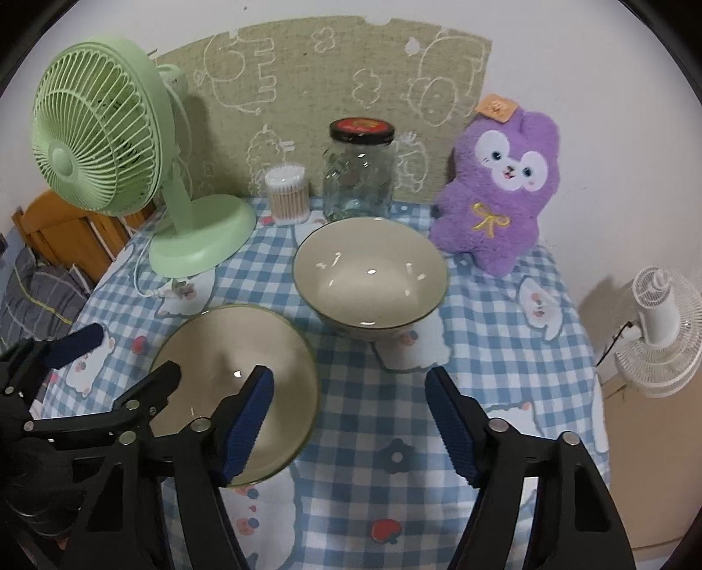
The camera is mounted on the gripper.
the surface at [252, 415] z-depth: 0.087 metres
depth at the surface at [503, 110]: 0.217 metres
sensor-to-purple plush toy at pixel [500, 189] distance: 0.241 metres
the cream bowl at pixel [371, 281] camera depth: 0.254 metres
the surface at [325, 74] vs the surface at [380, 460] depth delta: 0.063 metres
